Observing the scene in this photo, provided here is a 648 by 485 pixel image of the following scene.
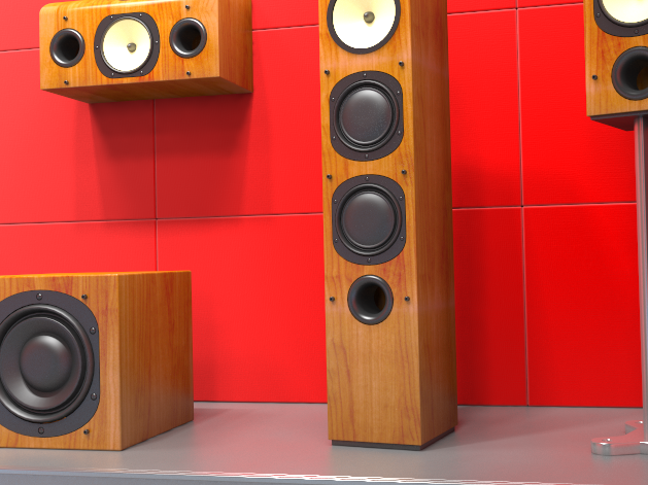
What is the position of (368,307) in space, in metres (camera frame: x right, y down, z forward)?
(0.09, 0.13, 1.88)

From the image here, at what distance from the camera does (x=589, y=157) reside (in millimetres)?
2213

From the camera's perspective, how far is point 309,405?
2.39 meters

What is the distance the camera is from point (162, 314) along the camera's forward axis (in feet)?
6.82

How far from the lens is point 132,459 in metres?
1.81

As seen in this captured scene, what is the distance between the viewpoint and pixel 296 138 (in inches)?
95.8

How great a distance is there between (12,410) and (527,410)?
3.84 ft

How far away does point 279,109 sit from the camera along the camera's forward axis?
96.4 inches

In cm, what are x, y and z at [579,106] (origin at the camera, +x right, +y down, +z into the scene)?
(63, -34, 222)

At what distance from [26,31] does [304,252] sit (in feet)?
3.44

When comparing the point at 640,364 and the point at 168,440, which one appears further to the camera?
the point at 640,364

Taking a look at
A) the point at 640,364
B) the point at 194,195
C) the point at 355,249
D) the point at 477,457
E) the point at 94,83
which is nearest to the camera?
the point at 477,457

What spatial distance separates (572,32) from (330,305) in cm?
96

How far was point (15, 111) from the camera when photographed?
2678 millimetres

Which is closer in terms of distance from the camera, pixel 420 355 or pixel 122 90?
pixel 420 355

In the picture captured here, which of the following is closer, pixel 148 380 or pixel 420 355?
pixel 420 355

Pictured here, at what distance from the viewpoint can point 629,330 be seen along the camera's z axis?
218 centimetres

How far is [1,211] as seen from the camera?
8.82 ft

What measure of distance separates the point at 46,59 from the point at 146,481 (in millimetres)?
1211

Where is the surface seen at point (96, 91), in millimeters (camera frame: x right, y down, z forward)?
(-591, -395, 2419)

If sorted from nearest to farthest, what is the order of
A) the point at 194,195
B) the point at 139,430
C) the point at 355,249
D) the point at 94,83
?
1. the point at 355,249
2. the point at 139,430
3. the point at 94,83
4. the point at 194,195

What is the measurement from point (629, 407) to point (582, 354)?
0.17m

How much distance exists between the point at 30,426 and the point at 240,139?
3.06 ft
